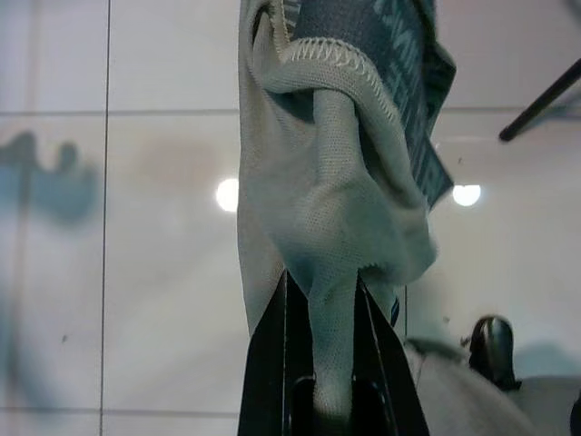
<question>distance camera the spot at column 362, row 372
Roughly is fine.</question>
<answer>0.07 m</answer>
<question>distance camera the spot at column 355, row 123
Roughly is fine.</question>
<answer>0.08 m</answer>
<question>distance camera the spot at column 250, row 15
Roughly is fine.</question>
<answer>0.13 m</answer>
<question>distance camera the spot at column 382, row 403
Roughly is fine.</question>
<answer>0.07 m</answer>
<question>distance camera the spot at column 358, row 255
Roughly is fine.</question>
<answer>0.08 m</answer>
